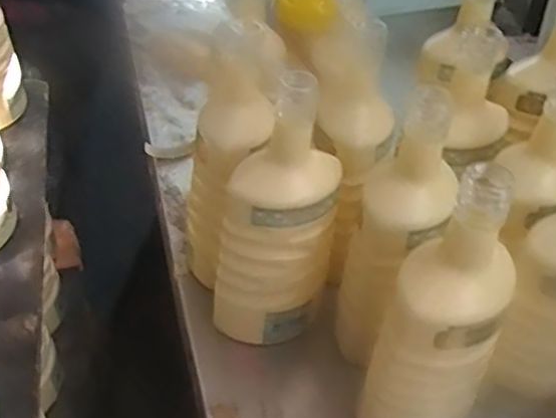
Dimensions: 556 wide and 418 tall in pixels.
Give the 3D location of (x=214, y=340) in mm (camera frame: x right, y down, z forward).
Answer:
(-60, 121, 606)

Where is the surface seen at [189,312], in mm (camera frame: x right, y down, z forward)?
(-85, 99, 619)

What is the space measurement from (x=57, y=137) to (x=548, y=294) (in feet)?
4.337

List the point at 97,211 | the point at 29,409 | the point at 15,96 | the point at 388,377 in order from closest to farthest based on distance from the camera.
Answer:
the point at 388,377 → the point at 29,409 → the point at 15,96 → the point at 97,211

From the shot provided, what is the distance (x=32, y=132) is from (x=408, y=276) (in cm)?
54.1

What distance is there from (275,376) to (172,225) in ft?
0.683

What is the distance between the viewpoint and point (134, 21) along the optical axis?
1.081 m

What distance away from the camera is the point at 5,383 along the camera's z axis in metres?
0.534

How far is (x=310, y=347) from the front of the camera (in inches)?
24.73

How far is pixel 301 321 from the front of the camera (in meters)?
0.599

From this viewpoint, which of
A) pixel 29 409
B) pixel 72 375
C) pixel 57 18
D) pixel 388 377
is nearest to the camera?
pixel 388 377

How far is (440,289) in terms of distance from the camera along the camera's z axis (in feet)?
1.390

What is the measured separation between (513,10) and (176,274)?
2.395 ft

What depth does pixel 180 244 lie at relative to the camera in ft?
2.261

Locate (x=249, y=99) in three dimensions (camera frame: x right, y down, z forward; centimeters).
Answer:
(-2.5, -9.4, 55.1)

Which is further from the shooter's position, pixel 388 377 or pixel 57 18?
pixel 57 18

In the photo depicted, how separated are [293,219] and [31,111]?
1.532 ft

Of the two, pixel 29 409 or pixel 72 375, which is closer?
pixel 29 409

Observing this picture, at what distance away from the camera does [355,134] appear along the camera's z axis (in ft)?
1.863

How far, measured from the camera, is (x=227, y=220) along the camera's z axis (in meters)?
0.532

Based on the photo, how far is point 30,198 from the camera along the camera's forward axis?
689 millimetres

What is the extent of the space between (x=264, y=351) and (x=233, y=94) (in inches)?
9.53

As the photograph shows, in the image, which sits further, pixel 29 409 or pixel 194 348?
pixel 194 348
